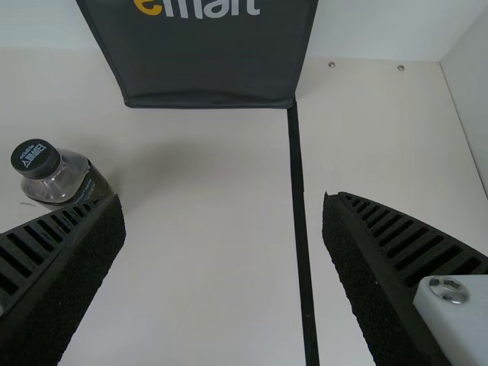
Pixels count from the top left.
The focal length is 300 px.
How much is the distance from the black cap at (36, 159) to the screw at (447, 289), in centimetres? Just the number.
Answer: 34.3
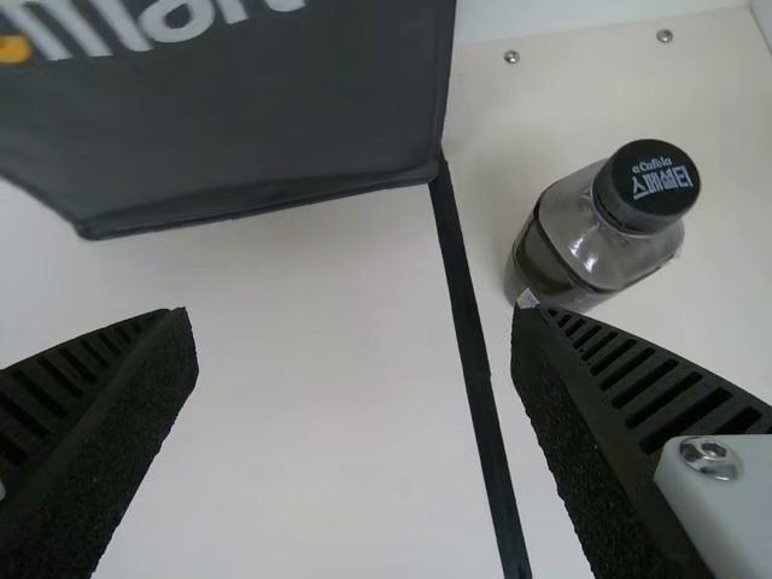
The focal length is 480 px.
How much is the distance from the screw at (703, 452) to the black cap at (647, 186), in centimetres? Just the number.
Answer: 16.7
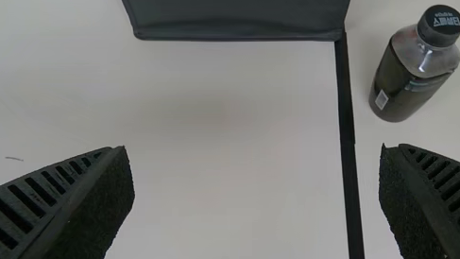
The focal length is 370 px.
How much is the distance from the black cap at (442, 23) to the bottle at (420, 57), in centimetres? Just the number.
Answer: 3.9
